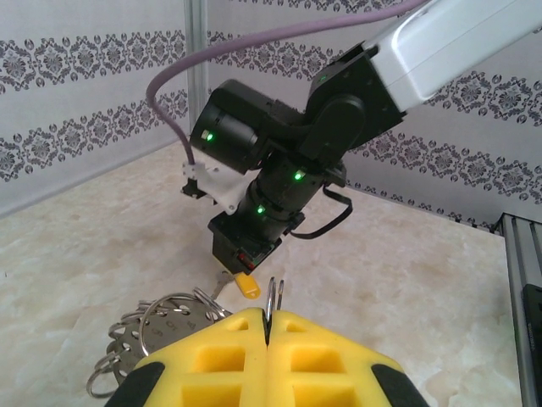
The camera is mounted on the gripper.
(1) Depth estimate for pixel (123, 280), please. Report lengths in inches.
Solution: 16.7 in
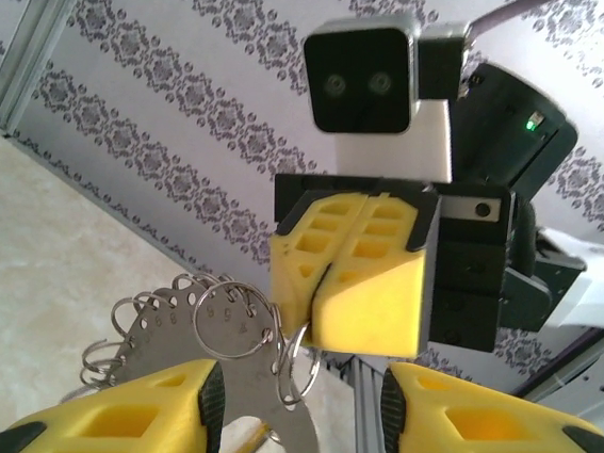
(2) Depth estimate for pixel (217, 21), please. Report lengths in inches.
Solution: 23.8 in
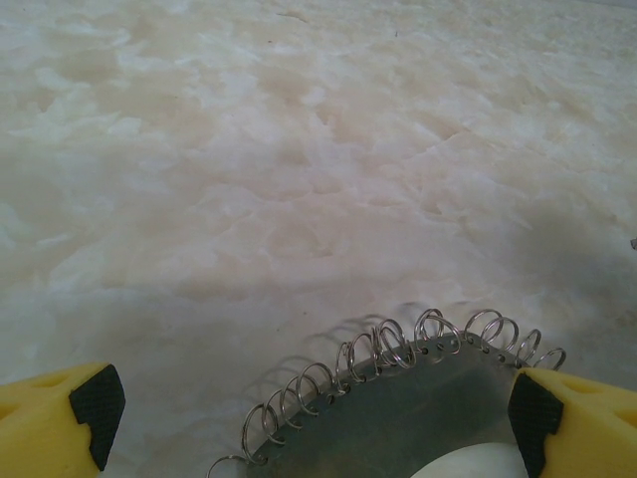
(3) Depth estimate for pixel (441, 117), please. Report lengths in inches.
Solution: 12.4 in
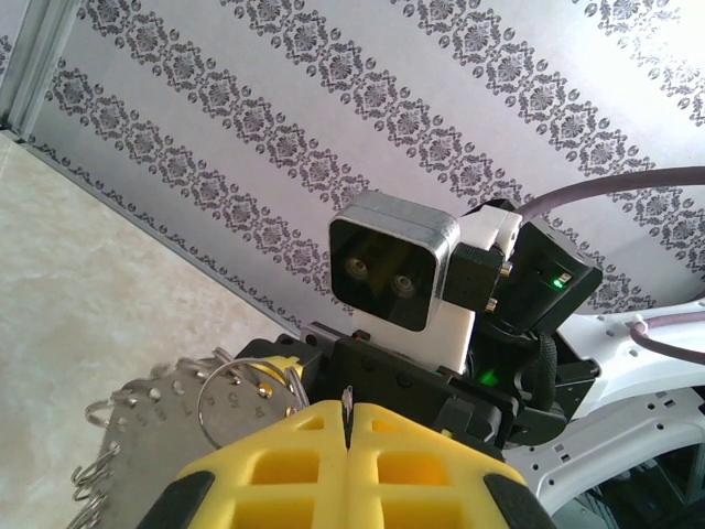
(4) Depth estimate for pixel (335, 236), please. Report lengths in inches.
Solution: 6.2 in
